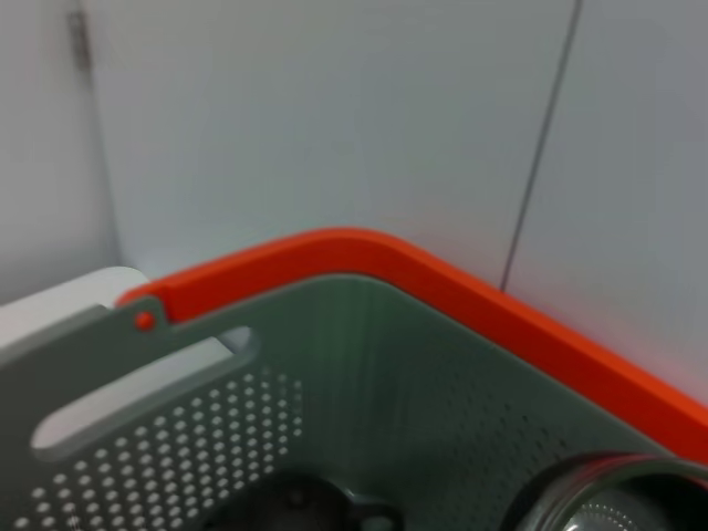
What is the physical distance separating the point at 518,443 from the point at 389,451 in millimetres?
105

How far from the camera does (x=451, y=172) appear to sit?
0.339 meters

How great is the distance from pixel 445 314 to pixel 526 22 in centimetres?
13.8

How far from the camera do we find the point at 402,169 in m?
0.361

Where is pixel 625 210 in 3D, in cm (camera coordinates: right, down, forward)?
(11.1, -2.5, 28.4)

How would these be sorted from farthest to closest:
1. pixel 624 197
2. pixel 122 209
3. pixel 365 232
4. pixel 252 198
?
pixel 122 209 → pixel 252 198 → pixel 365 232 → pixel 624 197

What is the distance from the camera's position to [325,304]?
1.160 feet

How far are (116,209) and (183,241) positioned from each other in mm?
103

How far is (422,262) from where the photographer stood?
0.331 metres

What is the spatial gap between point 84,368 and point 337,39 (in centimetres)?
20.8

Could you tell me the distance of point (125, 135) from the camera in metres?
0.546

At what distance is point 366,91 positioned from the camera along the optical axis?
358 mm

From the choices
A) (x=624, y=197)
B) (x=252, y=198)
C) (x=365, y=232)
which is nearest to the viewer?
(x=624, y=197)

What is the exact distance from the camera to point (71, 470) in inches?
12.10

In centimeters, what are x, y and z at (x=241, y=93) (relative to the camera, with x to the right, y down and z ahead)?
(-7.6, -11.2, 42.8)

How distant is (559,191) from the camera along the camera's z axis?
0.302m

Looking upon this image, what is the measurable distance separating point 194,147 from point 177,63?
0.059 m

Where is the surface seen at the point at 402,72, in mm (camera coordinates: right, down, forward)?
(21, -99, 338)

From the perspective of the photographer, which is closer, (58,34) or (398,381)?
(398,381)

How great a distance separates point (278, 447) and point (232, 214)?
177mm

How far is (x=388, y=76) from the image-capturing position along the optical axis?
34.5cm

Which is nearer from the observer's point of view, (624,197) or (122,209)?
(624,197)

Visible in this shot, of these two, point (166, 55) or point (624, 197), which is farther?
point (166, 55)
